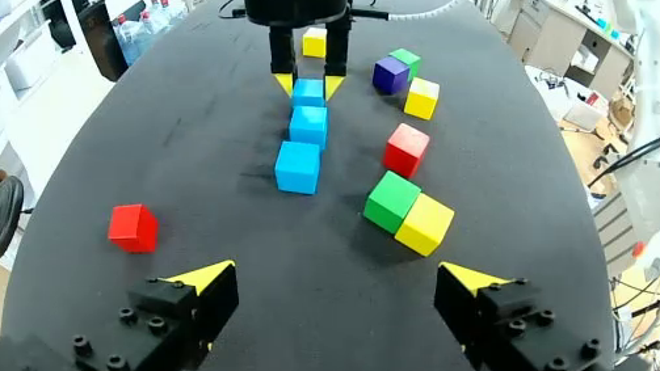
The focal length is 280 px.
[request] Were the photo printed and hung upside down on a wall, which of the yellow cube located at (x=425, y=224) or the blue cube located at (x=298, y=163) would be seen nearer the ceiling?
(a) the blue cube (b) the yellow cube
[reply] (b) the yellow cube
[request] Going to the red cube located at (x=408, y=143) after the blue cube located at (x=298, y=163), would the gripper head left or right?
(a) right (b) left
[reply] (a) right
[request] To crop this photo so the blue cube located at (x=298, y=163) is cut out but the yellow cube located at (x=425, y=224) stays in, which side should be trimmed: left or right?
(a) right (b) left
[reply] (b) left
